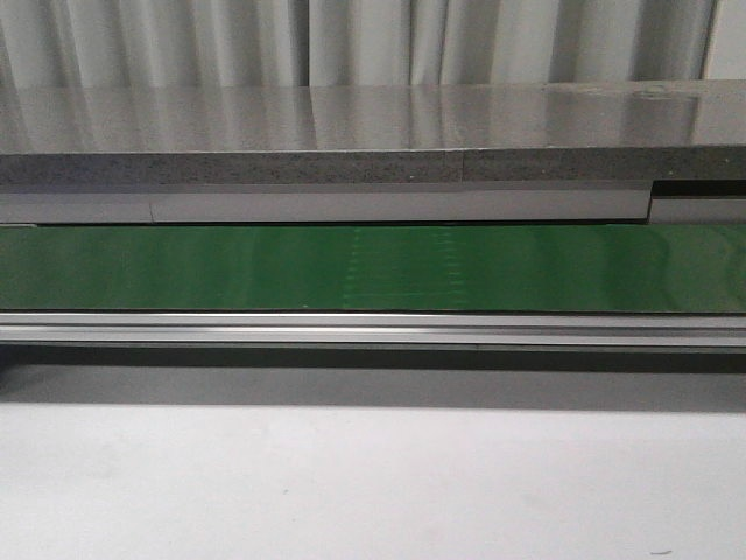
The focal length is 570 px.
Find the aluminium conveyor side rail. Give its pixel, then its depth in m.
(294, 329), 0.367 m
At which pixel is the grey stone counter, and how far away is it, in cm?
(691, 131), 120.8 cm
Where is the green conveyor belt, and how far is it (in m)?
(596, 268), 0.404 m
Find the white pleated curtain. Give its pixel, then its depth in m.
(44, 43), 1.270 m
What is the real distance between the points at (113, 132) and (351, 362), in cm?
113.7
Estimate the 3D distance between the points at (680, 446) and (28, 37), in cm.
144.0
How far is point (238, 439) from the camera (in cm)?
35.2
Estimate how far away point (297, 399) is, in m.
0.386
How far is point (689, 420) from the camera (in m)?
0.358
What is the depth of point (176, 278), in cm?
40.1
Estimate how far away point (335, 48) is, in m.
1.229
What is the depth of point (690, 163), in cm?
63.4
